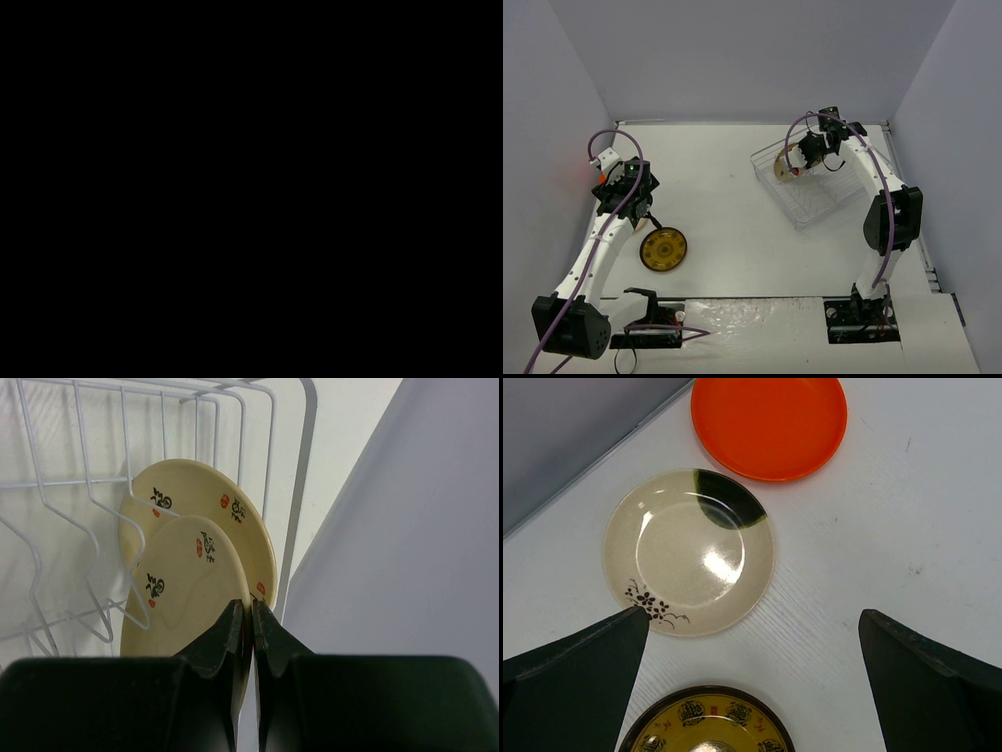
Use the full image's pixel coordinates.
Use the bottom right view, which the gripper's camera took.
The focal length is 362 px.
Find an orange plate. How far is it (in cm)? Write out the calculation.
Pixel: (770, 410)
Edge pixels: (691, 414), (847, 414)
Size in pixels = 847 - 691 = 156 px
Physical size ≈ 15.2 cm
Distance from the camera = focal length * physical size / size in pixels = 362 * 15.2 / 156 = 35.3 cm
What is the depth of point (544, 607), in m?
0.312
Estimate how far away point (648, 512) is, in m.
0.328
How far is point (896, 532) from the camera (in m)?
0.355
